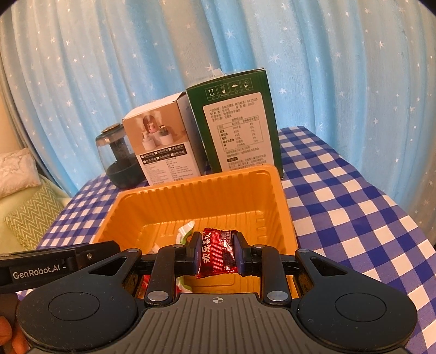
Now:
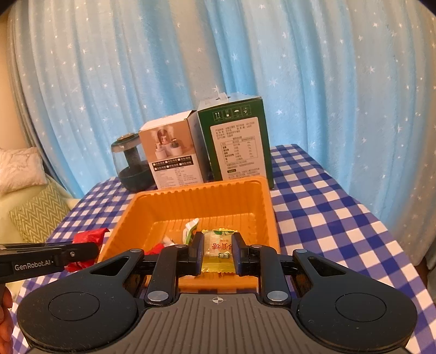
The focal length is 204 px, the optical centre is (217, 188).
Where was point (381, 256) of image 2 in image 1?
[413, 259]
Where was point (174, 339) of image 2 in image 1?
on the gripper
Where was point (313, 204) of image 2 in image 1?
[332, 197]
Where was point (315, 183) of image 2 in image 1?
[331, 170]
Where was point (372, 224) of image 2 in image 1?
[401, 219]
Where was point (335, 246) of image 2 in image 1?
[363, 250]
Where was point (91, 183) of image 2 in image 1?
[84, 181]
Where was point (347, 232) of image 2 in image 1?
[375, 231]
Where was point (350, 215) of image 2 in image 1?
[376, 209]
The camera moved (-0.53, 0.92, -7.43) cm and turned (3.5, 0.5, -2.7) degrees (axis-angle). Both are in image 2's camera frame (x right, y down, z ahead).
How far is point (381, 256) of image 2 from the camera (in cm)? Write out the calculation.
In image 1: (413, 259)
Lens distortion: too large to triangulate
Estimated depth ≈ 22.6 cm
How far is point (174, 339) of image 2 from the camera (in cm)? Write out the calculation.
In image 1: it moves with the camera, so can't triangulate
Estimated depth ≈ 3.9 cm
